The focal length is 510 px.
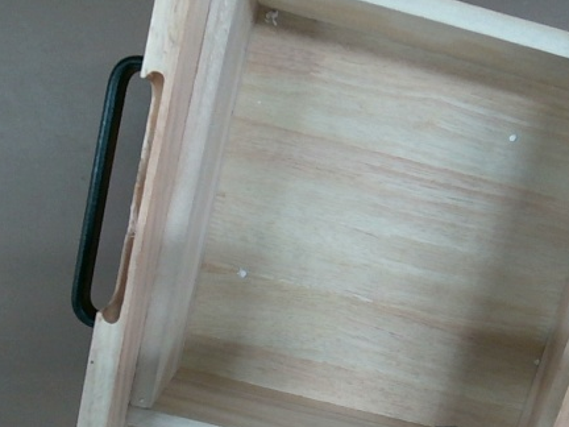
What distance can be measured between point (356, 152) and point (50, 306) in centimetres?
43.2

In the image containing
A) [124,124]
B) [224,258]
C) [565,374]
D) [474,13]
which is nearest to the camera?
[565,374]

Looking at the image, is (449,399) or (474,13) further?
(449,399)

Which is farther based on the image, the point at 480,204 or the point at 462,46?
the point at 480,204

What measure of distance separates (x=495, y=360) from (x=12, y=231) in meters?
0.53

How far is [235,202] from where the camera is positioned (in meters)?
0.36

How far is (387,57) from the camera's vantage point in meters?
0.35

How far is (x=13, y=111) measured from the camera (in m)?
0.58

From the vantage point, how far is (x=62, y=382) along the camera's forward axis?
0.61 metres

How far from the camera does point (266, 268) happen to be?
0.37 meters

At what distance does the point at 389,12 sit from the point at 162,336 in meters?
0.23

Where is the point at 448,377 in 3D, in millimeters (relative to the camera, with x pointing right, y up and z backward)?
(124, -124, -370)

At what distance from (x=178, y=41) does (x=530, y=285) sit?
0.936 ft

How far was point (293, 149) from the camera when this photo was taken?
35.7 cm

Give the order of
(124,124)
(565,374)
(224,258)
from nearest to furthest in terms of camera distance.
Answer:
(565,374) < (224,258) < (124,124)

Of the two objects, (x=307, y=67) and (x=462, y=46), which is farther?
(x=307, y=67)

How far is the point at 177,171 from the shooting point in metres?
0.29

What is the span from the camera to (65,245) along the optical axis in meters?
0.60

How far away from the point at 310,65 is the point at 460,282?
18.6 centimetres

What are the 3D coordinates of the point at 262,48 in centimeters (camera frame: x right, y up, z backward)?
(-1.4, 10.9, -34.8)

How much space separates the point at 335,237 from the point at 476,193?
105mm

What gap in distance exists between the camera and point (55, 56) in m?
0.57

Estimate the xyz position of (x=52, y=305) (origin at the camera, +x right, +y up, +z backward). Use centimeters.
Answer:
(-26.9, -10.7, -60.4)
